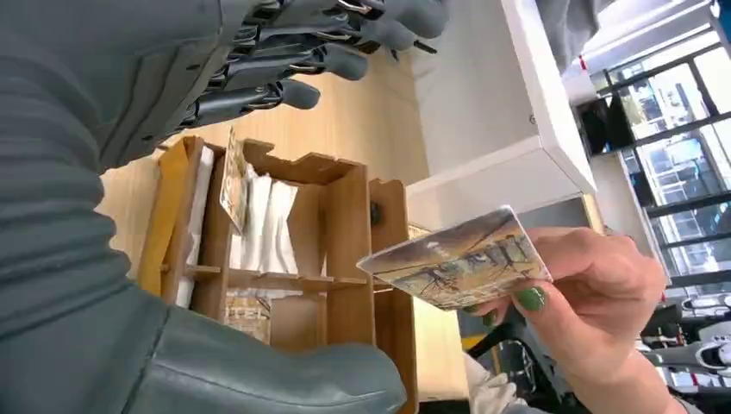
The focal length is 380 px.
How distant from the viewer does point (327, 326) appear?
312mm

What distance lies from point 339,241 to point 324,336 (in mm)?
80

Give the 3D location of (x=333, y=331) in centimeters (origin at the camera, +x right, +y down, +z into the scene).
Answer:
(-2.5, 9.9, 30.4)

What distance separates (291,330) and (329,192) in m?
0.127

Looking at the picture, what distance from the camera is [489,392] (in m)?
0.828

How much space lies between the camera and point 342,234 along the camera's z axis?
0.327 metres

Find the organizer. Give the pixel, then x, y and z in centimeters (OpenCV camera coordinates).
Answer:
[285,250], at (-6.3, 3.3, 30.0)

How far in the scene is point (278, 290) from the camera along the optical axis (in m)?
0.294

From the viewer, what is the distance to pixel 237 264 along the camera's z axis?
0.898 ft

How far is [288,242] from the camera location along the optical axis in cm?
30.5

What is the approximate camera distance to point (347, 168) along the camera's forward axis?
33.3 cm

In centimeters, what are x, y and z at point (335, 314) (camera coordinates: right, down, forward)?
(-2.3, 8.6, 30.7)

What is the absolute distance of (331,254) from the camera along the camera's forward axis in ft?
1.080

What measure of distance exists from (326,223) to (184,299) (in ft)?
0.452

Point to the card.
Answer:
(457,260)

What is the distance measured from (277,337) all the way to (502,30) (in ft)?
2.138
